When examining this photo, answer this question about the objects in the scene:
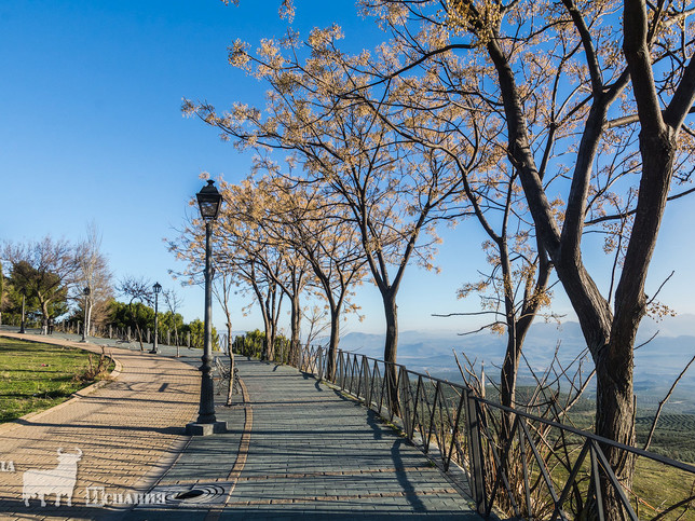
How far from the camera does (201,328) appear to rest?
4023cm

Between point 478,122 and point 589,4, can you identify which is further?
point 478,122

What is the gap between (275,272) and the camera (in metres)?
27.1

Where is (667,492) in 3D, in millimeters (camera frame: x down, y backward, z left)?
(4892, -10235, -6748)

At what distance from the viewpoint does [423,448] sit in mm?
7038

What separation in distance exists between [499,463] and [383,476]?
5.02 ft

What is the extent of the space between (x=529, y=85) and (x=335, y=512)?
8.55 meters

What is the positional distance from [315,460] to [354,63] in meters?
8.26

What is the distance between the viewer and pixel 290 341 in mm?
24894

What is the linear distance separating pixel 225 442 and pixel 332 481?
8.99 feet

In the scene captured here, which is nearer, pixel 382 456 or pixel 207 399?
pixel 382 456

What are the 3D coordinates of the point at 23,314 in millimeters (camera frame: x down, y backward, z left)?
(3978, -35872, 23930)

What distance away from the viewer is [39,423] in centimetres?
915

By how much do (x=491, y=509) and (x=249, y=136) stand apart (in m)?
9.38

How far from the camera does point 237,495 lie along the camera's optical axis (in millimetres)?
5146

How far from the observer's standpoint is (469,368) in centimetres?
612

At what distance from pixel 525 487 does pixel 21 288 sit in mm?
45919

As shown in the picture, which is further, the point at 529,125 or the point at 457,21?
the point at 529,125

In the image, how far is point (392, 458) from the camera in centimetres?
666

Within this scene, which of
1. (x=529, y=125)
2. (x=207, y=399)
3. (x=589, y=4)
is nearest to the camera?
(x=589, y=4)

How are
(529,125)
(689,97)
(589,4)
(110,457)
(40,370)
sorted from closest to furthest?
(689,97) → (589,4) → (110,457) → (529,125) → (40,370)

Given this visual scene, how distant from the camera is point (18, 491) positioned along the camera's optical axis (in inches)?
215

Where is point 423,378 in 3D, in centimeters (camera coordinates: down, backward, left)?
(175, -724, -113)
